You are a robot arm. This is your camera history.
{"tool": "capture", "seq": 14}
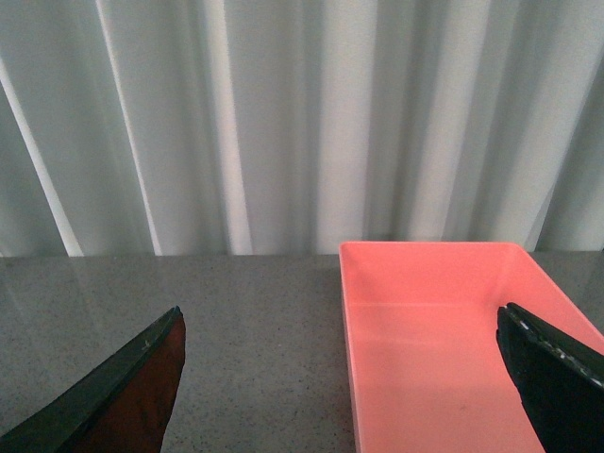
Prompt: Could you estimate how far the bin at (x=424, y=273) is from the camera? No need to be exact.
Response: 0.54 meters

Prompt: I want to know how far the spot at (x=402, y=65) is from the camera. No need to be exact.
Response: 0.56 meters

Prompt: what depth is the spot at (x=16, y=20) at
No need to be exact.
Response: 0.51 meters

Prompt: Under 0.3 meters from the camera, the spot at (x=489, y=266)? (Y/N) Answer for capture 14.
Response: N

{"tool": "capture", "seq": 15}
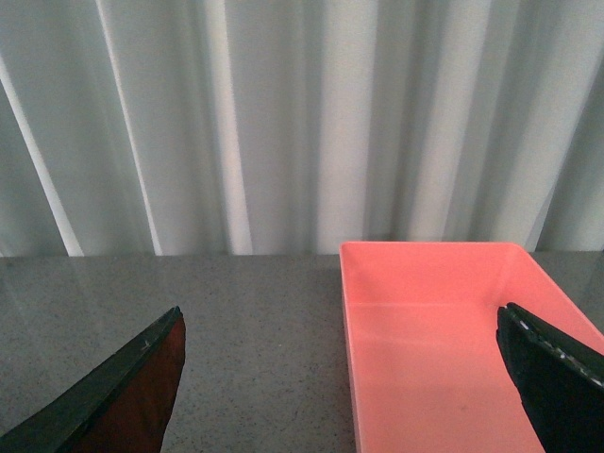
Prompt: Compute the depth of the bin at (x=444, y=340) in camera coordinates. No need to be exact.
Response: 0.49 meters

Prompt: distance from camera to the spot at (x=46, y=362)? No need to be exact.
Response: 0.47 meters

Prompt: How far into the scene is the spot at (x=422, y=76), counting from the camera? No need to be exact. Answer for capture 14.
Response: 0.55 meters

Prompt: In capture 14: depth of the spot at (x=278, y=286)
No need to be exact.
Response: 0.61 meters

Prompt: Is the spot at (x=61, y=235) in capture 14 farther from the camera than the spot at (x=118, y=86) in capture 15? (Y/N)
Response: Y

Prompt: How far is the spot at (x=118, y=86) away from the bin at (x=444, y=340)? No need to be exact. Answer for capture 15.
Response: 0.57 meters

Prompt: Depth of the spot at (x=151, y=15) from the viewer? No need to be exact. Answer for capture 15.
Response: 0.51 meters

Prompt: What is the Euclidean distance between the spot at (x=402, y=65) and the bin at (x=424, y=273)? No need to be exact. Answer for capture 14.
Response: 0.31 meters

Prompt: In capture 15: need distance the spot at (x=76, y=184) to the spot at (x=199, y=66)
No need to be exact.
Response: 0.29 meters

